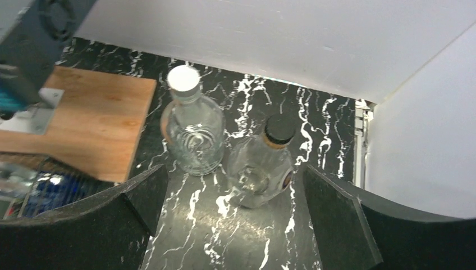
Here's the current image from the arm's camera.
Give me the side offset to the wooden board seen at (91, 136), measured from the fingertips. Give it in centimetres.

Left 27.3 cm

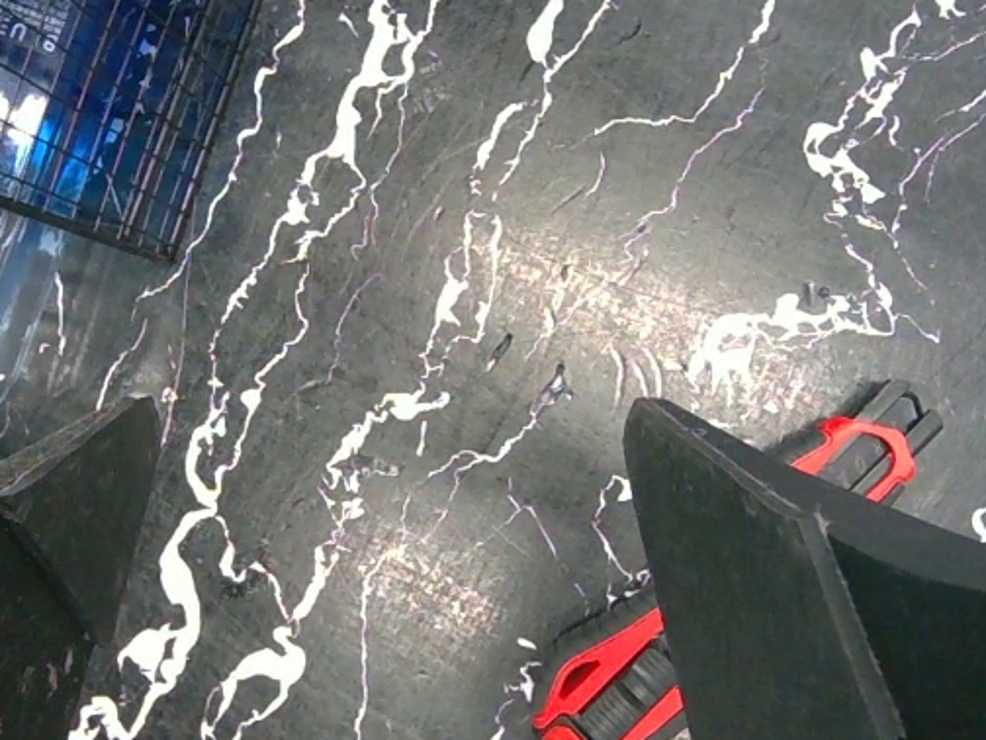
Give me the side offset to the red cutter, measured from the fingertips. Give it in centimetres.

Right 6.4 cm

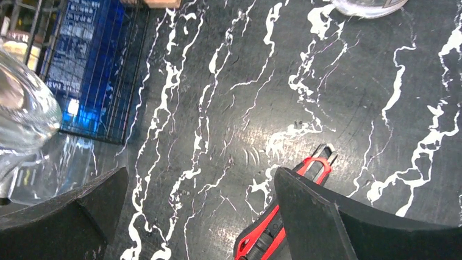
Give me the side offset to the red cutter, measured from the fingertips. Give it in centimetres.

Right 5.6 cm

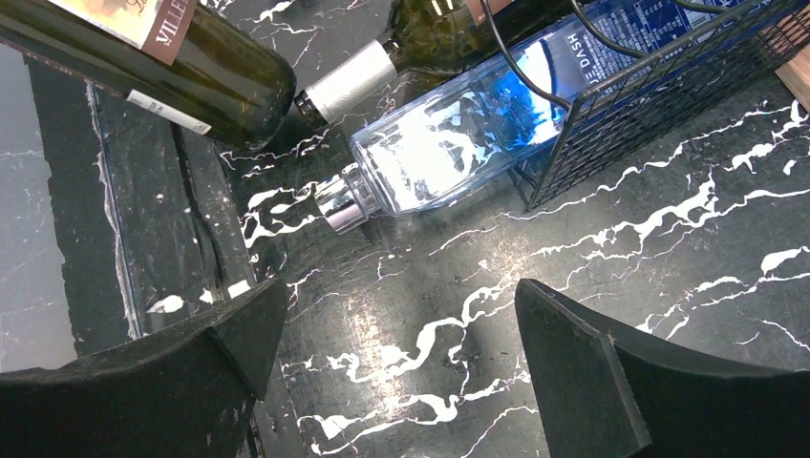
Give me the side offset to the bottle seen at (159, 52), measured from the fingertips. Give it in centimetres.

Left 13.1 cm

